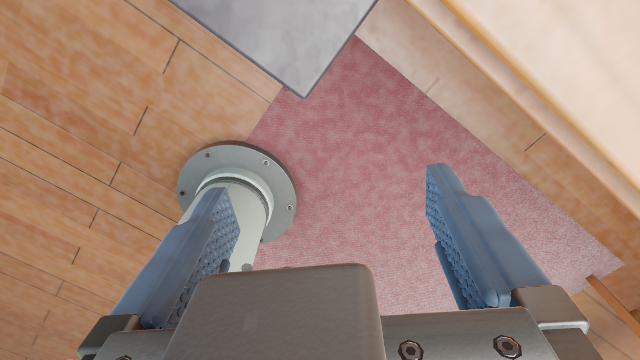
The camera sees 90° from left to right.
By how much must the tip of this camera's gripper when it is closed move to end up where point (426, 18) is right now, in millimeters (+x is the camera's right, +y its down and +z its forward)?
(119, -195, 209)

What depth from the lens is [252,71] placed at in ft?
3.543

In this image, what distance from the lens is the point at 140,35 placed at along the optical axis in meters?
1.037

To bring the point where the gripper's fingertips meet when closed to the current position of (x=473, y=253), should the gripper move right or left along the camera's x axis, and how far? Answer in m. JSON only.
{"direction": "right", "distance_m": 0.042}

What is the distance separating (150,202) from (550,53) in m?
1.421

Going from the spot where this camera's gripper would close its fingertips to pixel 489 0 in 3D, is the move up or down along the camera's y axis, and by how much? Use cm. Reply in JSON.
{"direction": "up", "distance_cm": 18.9}

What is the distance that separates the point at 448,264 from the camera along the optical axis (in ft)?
0.400

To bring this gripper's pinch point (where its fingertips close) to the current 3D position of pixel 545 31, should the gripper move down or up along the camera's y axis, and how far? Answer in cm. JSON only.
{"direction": "up", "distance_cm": 16.4}

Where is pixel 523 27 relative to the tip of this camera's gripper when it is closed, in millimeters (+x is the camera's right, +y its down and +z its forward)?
(207, -167, 173)

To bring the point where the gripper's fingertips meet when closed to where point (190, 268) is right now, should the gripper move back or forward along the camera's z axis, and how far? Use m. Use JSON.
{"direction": "back", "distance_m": 0.047}

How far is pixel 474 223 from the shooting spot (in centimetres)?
10.5

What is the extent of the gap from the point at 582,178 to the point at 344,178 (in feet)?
3.001

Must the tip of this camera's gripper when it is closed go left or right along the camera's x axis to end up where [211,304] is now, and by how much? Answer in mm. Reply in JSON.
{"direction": "left", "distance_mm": 21}

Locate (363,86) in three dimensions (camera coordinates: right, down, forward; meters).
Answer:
(0.147, -0.317, 1.083)

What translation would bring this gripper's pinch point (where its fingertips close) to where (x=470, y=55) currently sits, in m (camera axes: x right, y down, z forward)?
(0.177, -0.159, 0.225)

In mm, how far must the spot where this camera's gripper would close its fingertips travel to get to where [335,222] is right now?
1221

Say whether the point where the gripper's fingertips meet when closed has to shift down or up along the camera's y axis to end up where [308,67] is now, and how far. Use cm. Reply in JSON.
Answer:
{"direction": "up", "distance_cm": 16.9}

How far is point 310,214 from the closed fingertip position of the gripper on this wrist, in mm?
1200

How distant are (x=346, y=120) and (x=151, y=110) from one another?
2.319ft

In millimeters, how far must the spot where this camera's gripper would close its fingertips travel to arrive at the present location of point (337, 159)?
1067
